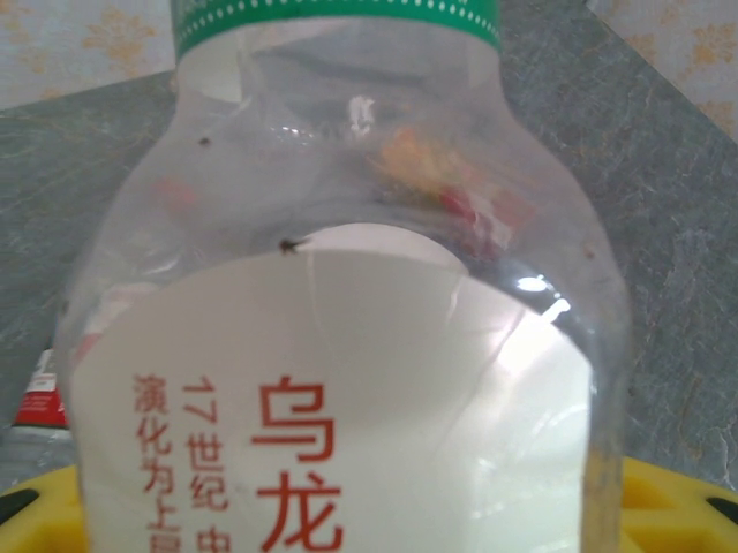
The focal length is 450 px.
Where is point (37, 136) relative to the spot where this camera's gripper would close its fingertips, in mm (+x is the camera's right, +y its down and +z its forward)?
(-279, -155, 289)

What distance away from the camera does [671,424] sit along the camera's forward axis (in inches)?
14.10

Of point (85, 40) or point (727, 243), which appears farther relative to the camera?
point (727, 243)

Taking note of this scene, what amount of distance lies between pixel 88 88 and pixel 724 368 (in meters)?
0.62

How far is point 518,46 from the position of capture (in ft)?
1.81

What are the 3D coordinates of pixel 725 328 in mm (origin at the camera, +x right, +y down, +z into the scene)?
(331, 47, 410)

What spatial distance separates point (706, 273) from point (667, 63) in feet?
1.15

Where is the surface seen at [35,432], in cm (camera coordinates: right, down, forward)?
(-17.3, 8.2, 23.7)

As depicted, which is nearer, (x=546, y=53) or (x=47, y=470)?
(x=47, y=470)

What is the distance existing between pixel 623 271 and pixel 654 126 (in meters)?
0.22

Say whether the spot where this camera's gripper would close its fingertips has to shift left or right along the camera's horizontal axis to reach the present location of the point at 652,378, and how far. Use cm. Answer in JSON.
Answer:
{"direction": "right", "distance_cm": 23.9}

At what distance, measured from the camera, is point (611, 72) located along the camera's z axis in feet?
1.83

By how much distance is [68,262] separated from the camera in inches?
13.30

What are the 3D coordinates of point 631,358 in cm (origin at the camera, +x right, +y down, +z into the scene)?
(22.6, 6.9, 37.9)

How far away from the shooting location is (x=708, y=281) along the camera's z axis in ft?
1.42

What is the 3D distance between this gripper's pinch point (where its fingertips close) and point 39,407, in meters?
0.23

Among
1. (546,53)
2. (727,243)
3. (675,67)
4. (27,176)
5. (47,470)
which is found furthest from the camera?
(675,67)

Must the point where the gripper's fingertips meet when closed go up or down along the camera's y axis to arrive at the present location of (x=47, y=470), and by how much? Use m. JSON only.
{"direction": "down", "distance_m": 0.064}

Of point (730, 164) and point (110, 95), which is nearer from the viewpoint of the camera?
point (110, 95)

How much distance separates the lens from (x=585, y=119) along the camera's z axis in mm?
510

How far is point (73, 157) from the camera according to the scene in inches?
14.93

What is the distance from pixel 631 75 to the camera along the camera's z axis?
56.3 cm

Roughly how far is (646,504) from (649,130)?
0.58m

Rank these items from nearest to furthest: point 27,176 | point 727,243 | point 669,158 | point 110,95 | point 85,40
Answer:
1. point 27,176
2. point 85,40
3. point 110,95
4. point 727,243
5. point 669,158

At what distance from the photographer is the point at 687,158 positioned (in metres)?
0.51

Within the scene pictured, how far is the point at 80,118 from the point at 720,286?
0.61 m

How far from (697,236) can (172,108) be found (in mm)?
530
